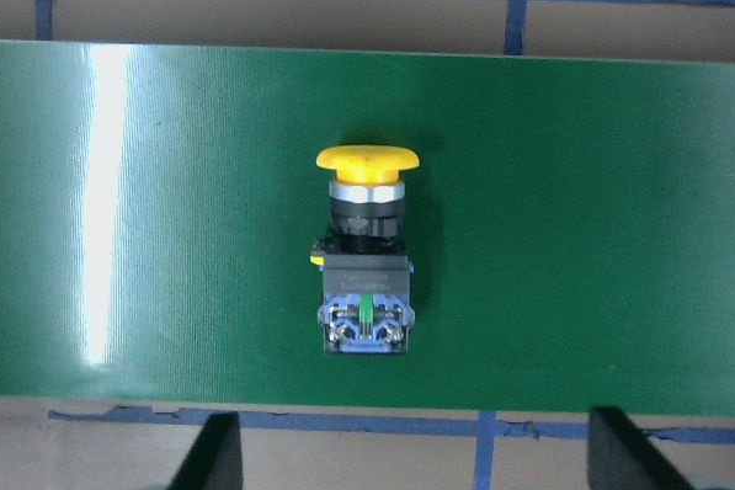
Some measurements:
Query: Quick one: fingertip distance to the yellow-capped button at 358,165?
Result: The fingertips are 0.095 m from the yellow-capped button at 358,165.
